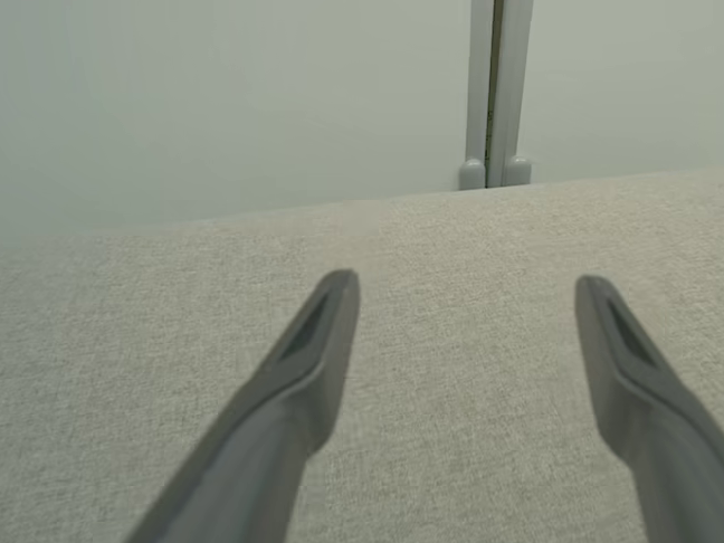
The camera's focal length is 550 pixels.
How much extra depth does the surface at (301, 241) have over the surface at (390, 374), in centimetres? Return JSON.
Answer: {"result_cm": 10.7}
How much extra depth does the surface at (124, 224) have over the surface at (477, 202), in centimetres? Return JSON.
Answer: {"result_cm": 36.2}
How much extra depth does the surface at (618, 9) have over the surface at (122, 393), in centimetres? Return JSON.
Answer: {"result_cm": 44.8}
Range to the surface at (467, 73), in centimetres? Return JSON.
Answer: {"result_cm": 70.8}
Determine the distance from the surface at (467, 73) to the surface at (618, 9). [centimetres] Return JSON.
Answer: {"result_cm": 22.4}
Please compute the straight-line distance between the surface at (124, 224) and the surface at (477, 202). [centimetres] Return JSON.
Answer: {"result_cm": 52.5}
